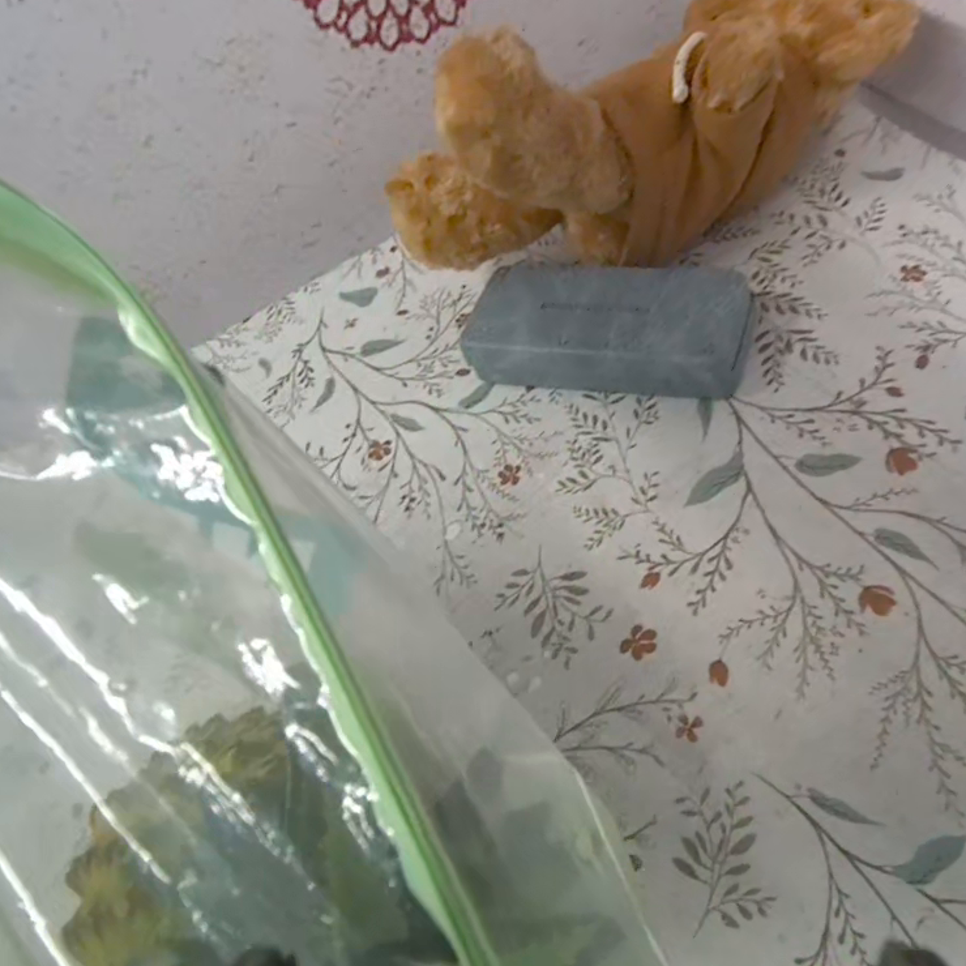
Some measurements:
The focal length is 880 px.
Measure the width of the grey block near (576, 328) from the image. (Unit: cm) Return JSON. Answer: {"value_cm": 7.0}
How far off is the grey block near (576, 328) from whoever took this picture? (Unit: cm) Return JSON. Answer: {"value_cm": 49.0}
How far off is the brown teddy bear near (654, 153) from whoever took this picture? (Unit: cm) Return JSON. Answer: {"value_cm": 47.8}
